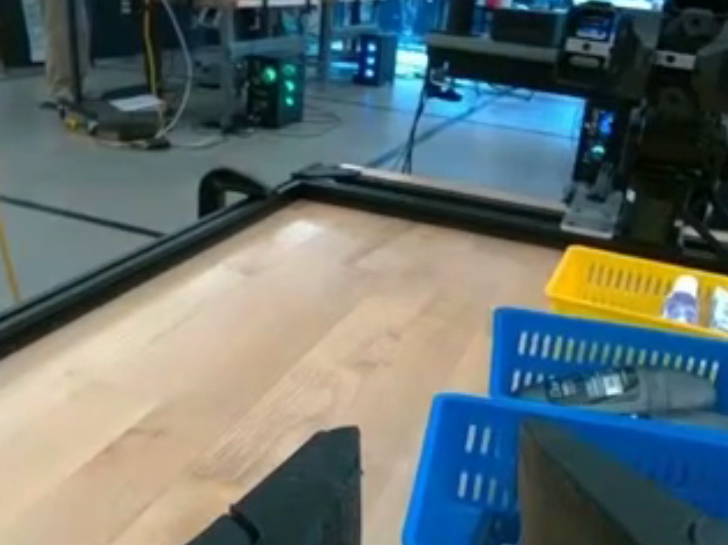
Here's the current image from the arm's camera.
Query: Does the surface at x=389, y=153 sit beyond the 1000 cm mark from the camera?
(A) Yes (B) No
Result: (B)
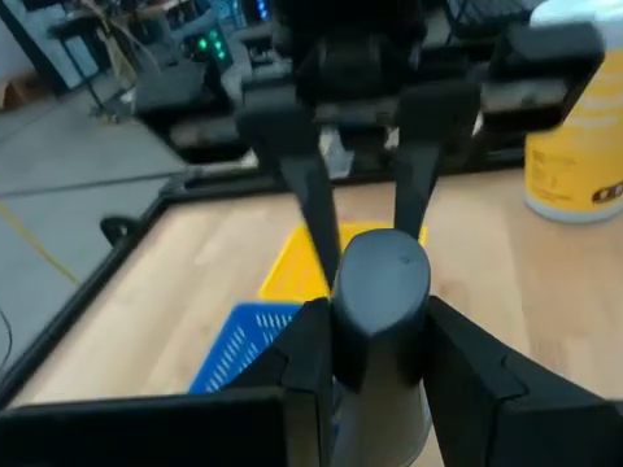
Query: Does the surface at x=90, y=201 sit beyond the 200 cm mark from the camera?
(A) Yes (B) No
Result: (A)
